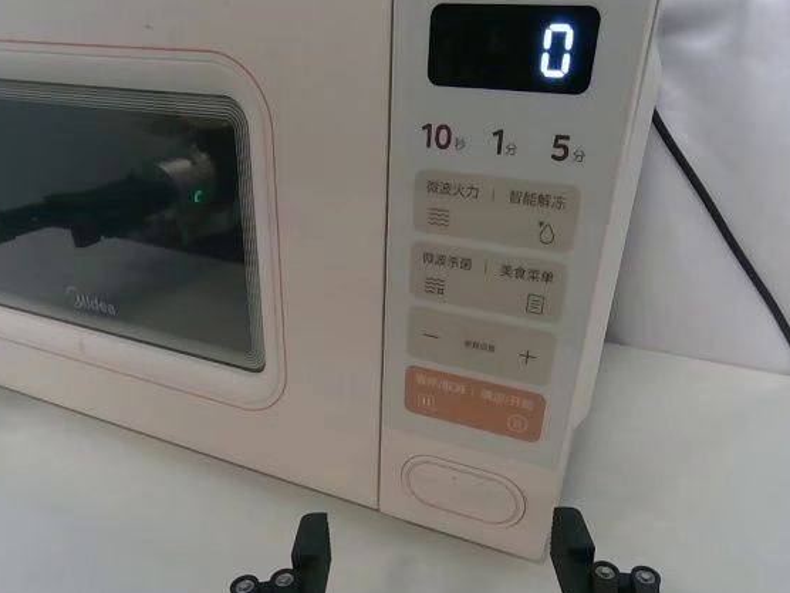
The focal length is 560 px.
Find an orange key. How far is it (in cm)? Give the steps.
Pixel: (475, 404)
Endpoints: (405, 385), (541, 419)
Size in the image = √((541 - 405)² + (419 - 385)²) = 140 px
Physical size ≈ 5.8 cm
Depth = focal length · physical size / size in the image = 560 · 5.8 / 140 = 23.2 cm
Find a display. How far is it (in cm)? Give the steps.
Pixel: (515, 47)
Endpoints: (430, 41), (594, 51)
Size in the image = √((594 - 430)² + (51 - 41)²) = 164 px
Physical size ≈ 5.2 cm
Depth = focal length · physical size / size in the image = 560 · 5.2 / 164 = 17.8 cm
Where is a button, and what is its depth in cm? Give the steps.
Pixel: (462, 494)
Endpoints: (403, 472), (524, 509)
Size in the image = √((524 - 403)² + (509 - 472)²) = 127 px
Physical size ≈ 5.6 cm
Depth = focal length · physical size / size in the image = 560 · 5.6 / 127 = 24.7 cm
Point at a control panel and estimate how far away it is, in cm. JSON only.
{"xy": [493, 268], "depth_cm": 20.3}
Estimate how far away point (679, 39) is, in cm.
39.0
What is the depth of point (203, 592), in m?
0.245
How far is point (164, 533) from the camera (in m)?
0.274
